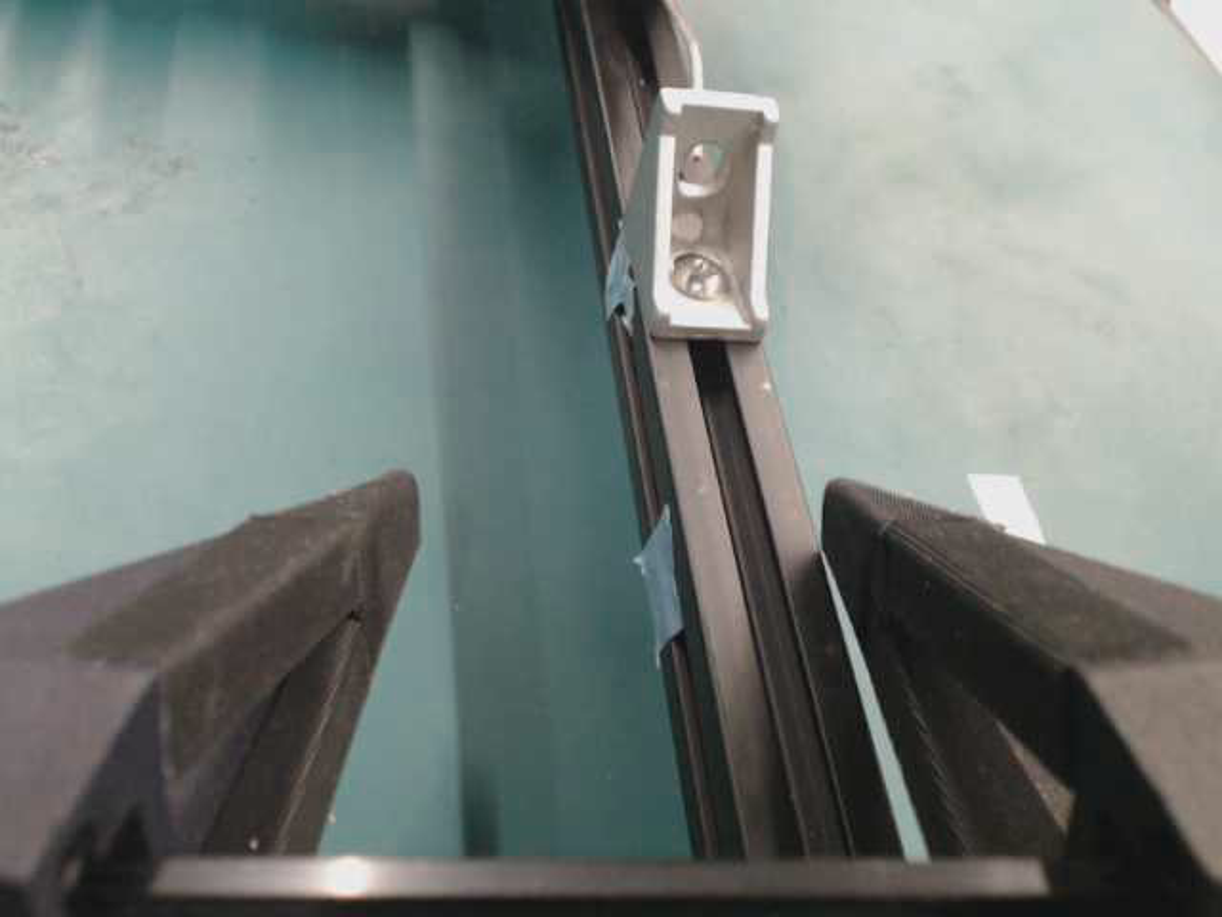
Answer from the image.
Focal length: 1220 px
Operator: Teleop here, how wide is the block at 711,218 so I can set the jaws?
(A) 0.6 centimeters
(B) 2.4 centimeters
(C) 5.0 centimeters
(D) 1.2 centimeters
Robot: (B)
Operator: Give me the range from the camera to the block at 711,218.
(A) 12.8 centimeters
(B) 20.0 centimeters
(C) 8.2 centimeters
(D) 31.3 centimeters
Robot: (B)
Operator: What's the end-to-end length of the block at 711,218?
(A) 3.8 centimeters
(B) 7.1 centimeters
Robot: (A)
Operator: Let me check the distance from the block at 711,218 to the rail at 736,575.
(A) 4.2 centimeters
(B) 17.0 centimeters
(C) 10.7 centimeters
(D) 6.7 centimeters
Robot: (D)
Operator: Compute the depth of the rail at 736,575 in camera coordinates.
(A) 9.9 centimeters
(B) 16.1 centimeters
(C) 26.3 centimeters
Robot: (B)
